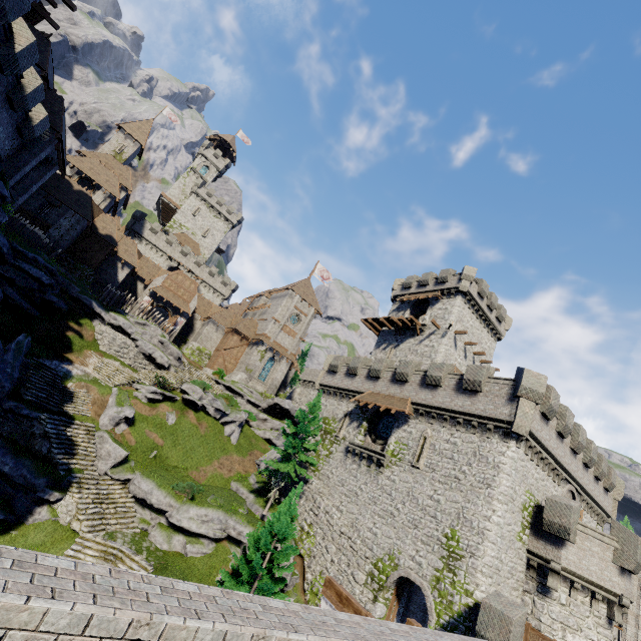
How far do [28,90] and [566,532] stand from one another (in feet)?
122

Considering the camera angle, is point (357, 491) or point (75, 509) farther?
point (357, 491)

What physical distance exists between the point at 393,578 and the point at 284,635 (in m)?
18.0

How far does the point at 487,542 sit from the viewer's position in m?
17.1

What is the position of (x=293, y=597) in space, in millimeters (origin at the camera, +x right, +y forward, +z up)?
(-1667, 20125, -17389)

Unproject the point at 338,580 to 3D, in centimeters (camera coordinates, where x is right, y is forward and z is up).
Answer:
(114, 2083, -1689)

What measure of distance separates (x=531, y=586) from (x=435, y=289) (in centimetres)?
2763

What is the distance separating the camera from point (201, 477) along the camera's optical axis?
27.0 meters

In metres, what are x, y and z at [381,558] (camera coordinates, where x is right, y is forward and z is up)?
(3.83, 20.28, -15.05)

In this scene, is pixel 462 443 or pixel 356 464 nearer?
pixel 462 443

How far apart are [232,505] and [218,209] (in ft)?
198

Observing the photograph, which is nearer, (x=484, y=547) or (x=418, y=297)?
(x=484, y=547)

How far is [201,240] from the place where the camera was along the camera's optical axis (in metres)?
66.5

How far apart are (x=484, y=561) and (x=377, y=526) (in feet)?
22.8

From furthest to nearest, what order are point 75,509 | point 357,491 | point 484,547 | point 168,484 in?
point 357,491 > point 168,484 > point 75,509 > point 484,547

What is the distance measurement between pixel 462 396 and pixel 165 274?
39.3 metres

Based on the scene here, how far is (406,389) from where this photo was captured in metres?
26.1

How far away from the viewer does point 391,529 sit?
20.9 metres

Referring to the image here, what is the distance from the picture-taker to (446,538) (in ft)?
60.4

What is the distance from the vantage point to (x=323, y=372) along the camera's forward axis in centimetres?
3534

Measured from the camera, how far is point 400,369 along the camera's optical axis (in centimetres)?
2708

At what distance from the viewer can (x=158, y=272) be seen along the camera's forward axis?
153 ft

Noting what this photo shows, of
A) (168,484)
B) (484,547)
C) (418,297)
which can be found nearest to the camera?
(484,547)
